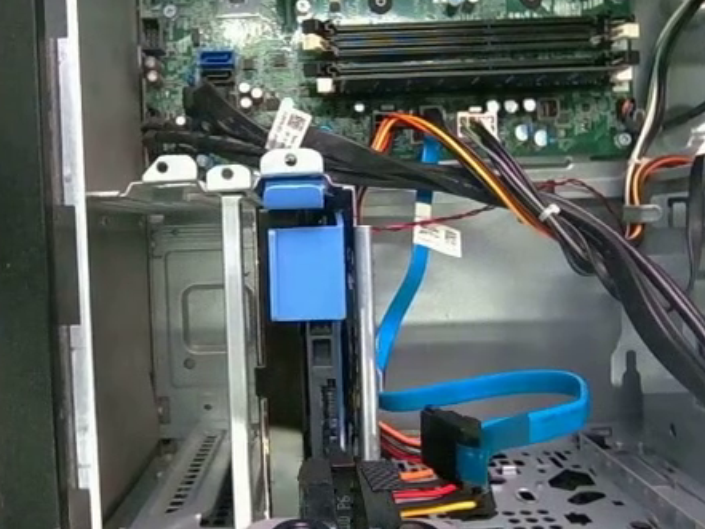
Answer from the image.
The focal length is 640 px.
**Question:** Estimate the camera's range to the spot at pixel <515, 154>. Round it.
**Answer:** ~33 centimetres

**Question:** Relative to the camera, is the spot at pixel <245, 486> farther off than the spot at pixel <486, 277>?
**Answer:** no

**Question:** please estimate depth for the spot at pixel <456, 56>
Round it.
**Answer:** ~31 centimetres

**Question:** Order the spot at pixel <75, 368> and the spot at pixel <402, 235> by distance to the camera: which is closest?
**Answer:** the spot at pixel <75, 368>

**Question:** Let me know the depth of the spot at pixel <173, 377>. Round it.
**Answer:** ~33 centimetres

